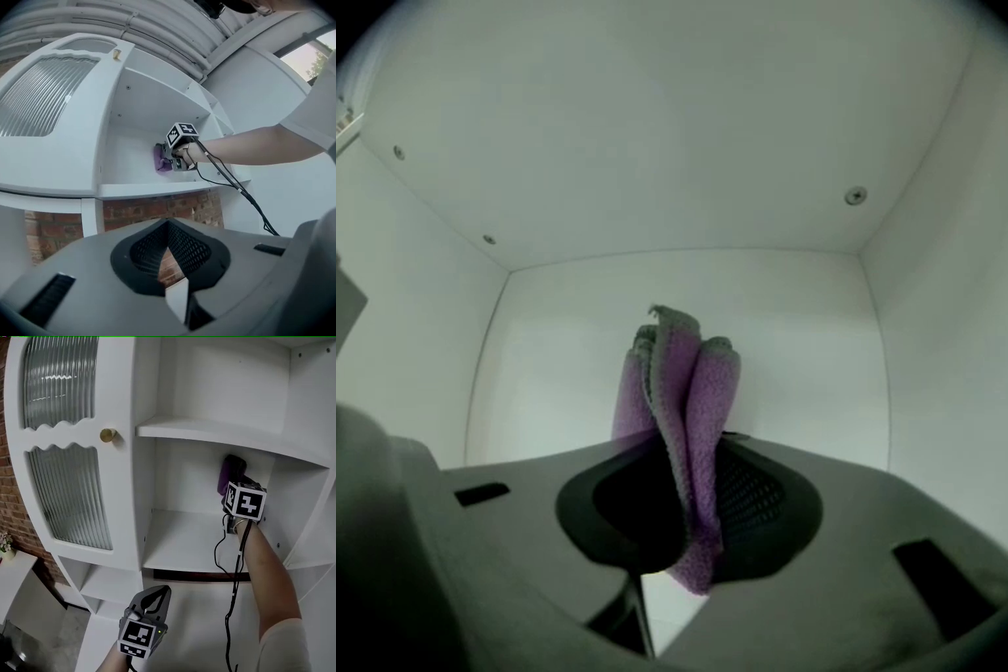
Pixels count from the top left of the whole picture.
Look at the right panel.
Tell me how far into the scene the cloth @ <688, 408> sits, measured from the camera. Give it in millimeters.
94 millimeters

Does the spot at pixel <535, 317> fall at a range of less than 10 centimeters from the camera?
no

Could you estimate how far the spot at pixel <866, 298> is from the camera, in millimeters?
107 millimeters

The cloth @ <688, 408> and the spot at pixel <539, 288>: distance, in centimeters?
19.8 centimeters

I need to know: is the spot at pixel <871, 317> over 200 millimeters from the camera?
no

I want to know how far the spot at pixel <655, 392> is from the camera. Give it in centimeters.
9.2 centimeters

